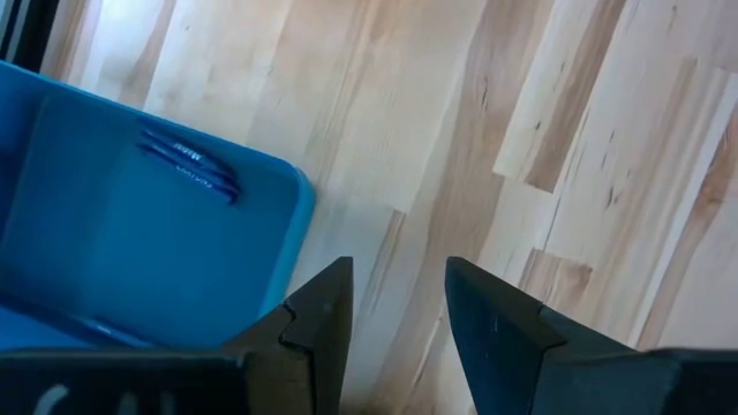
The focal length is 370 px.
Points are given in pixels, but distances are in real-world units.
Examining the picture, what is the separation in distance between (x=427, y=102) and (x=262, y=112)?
4.86 inches

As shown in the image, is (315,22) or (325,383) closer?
(325,383)

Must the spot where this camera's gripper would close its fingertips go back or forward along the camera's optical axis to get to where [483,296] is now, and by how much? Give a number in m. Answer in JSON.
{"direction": "back", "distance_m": 0.031}

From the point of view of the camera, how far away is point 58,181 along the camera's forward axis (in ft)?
0.982

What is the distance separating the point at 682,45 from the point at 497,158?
14.2cm

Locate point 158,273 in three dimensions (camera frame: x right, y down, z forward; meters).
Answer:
(-0.167, 0.049, 0.291)

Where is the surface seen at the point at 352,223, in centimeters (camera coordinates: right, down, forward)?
(-1.4, 0.9, 27.6)

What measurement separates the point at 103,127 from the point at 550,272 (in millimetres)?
359

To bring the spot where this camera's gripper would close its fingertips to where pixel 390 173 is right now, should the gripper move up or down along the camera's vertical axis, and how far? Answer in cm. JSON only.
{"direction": "up", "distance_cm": 4.6}

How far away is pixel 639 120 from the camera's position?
253 millimetres

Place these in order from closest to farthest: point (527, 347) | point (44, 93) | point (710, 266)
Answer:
point (527, 347) < point (710, 266) < point (44, 93)

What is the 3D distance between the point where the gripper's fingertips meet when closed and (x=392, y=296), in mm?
170

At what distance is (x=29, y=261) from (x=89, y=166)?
94 mm

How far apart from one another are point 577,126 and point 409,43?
132mm

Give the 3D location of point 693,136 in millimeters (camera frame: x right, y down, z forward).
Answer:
(218, -50, 250)

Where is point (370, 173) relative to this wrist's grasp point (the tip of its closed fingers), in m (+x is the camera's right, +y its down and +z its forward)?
(-0.011, -0.047, 0.165)

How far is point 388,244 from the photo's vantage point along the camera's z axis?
274 mm

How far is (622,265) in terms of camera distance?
256 mm

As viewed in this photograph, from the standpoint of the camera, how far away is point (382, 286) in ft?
0.902

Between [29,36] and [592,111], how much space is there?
1.406 ft

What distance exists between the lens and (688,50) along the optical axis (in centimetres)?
24.9

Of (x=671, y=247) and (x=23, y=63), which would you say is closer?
(x=671, y=247)

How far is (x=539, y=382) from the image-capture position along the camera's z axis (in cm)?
6.0

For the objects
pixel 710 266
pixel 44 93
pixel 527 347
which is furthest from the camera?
pixel 44 93

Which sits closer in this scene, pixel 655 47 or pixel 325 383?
pixel 325 383

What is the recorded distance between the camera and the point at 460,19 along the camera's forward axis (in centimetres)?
26.5

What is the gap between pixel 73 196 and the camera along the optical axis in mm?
298
